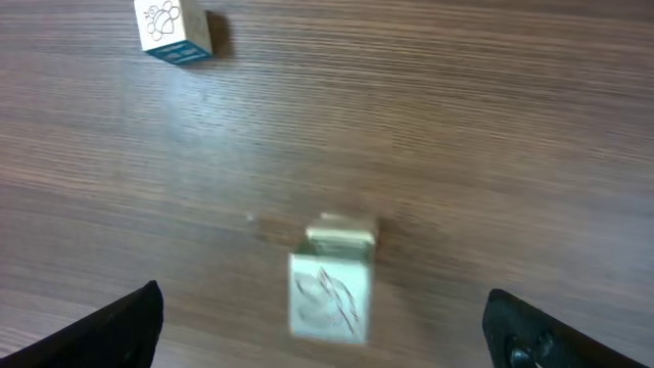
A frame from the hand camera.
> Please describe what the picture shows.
The picture shows a brown wood-grain surface with small blocks bearing line drawings, viewed between two black gripper fingers at the lower edge.
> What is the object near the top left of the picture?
A small white and blue block
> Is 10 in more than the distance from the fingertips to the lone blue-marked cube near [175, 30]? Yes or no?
Yes
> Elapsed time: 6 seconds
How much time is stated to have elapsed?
The stated elapsed time is 6 seconds.
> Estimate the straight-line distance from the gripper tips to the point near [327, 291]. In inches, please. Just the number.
1.1
